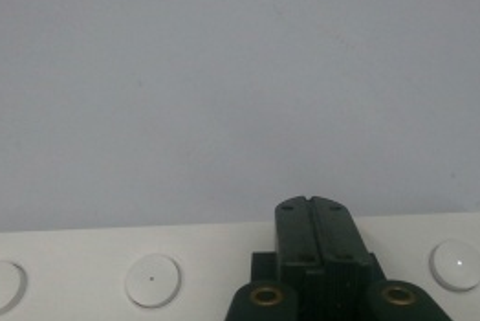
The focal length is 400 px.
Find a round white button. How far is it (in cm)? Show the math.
Location: (152, 281)
Edges: (152, 255), (152, 307)
Apparent size = 307 - 255 = 52 px
Actual size ≈ 1.4 cm
Distance = focal length * actual size / apparent size = 400 * 1.4 / 52 = 10.8 cm
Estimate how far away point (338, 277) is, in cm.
7.2
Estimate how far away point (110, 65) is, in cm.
18.4
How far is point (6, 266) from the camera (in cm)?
10.7
